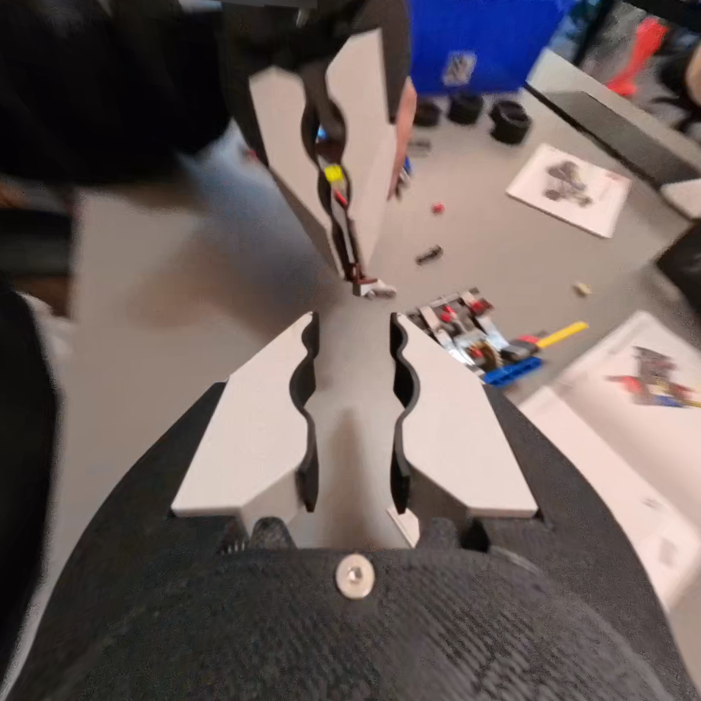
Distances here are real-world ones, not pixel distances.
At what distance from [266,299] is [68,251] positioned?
19.1cm

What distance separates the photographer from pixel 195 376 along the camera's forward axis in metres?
0.200

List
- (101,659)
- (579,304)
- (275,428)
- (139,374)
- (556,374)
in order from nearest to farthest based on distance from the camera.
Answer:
(101,659) → (275,428) → (139,374) → (556,374) → (579,304)

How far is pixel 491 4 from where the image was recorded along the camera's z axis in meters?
0.373

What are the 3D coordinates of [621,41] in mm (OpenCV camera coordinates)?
(1576, -1800, 1877)

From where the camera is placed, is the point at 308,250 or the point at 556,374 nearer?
the point at 556,374

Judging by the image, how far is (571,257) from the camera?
29.6cm

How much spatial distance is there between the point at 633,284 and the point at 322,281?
27.1 cm

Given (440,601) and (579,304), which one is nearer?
(440,601)

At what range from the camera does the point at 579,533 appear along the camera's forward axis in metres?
0.059

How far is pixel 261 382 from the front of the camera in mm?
93

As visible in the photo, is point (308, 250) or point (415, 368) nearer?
point (415, 368)

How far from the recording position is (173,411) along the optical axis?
0.614ft

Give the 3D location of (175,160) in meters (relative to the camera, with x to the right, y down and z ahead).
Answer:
(-0.159, -0.173, 0.302)

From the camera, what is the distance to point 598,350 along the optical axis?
21.5cm

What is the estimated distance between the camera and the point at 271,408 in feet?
0.279

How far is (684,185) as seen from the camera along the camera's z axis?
15.11 inches

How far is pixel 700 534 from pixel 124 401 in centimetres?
32.1

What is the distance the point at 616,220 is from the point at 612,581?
40.4cm

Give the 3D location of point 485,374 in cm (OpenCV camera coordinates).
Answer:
(8.0, 1.4, 19.7)

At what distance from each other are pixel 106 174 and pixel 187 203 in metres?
0.062

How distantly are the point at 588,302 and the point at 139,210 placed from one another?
0.371 meters

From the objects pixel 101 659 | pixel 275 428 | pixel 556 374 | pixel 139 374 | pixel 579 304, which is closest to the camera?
pixel 101 659
